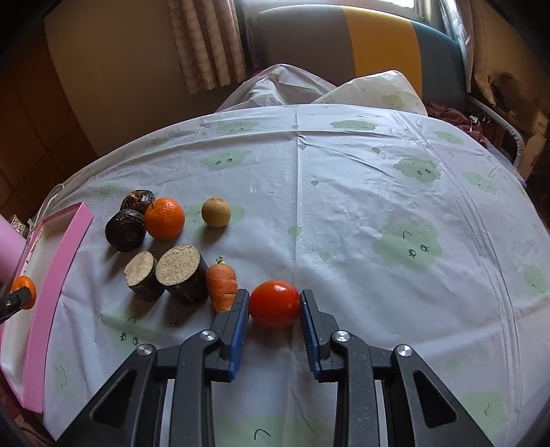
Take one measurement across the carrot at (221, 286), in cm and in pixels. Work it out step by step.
Actual size ≈ 1.9 cm
Edge pixels: (208, 291), (237, 282)
Apparent size = √((237 − 208)² + (291 − 282)²) = 30 px
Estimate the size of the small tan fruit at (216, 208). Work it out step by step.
Actual size ≈ 2.6 cm
Edge pixels: (216, 197), (216, 228)
Apparent size = 228 − 197 = 31 px
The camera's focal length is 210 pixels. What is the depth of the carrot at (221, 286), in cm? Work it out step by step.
Depth = focal length × actual size ÷ apparent size = 210 × 1.9 ÷ 30 = 13.3 cm
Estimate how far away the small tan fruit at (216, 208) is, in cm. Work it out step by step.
Depth = focal length × actual size ÷ apparent size = 210 × 2.6 ÷ 31 = 17.6 cm
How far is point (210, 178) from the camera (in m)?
0.226
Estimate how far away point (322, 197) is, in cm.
18.3
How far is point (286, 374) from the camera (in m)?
0.102
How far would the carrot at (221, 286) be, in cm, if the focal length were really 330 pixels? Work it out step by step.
Depth = focal length × actual size ÷ apparent size = 330 × 1.9 ÷ 30 = 20.9 cm
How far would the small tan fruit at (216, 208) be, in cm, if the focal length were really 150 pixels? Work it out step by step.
Depth = focal length × actual size ÷ apparent size = 150 × 2.6 ÷ 31 = 12.6 cm
